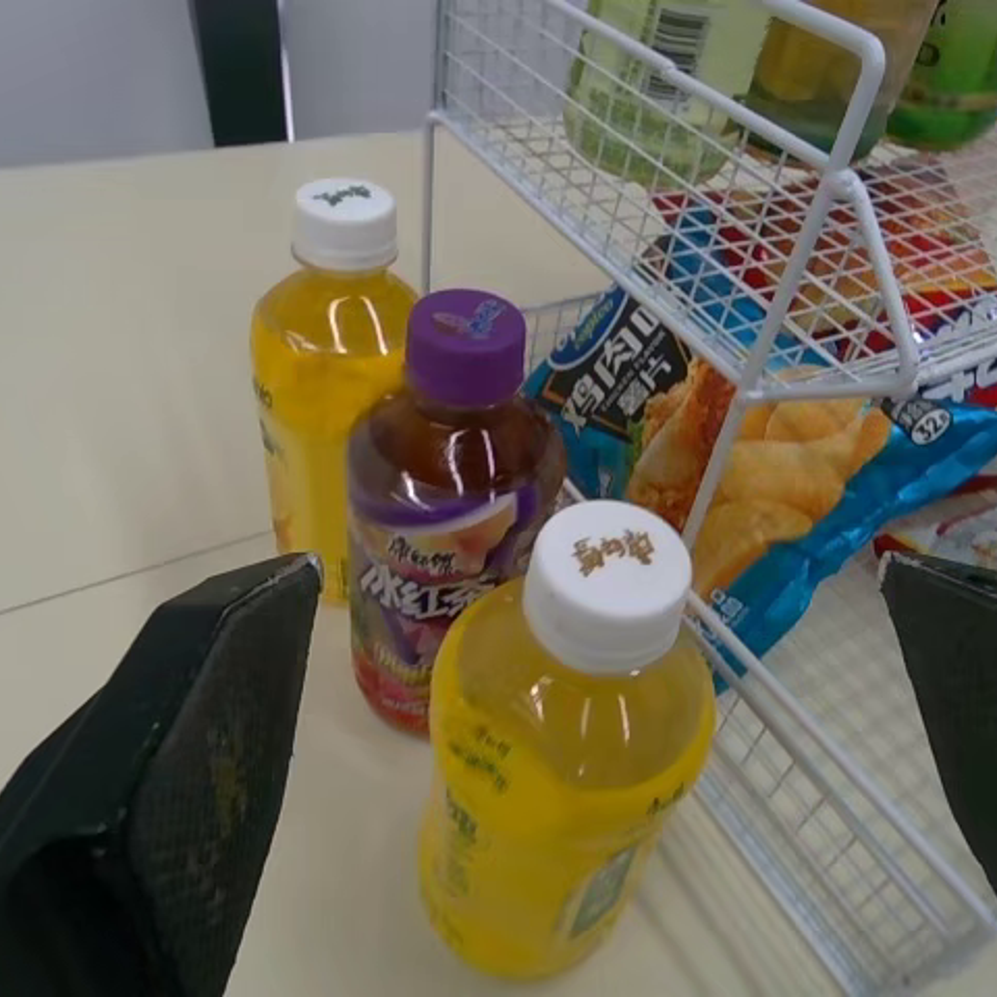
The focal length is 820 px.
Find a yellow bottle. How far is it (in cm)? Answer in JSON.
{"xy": [574, 690], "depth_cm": 15.8}
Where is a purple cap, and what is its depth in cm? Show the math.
Position in the image: (468, 333)
Endpoints: (408, 343), (524, 353)
Size in pixels = sqrt((524 - 408)**2 + (353 - 343)**2) = 116 px
True size ~ 2.8 cm
Depth = focal length * true size / size in pixels = 820 * 2.8 / 116 = 19.8 cm
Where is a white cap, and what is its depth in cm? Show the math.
Position in the image: (609, 566)
Endpoints: (587, 670), (626, 505)
Size in pixels = sqrt((626 - 587)**2 + (670 - 505)**2) = 170 px
True size ~ 3.4 cm
Depth = focal length * true size / size in pixels = 820 * 3.4 / 170 = 16.4 cm
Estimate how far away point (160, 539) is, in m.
0.336
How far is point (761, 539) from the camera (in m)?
0.280
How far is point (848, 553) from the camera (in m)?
0.287
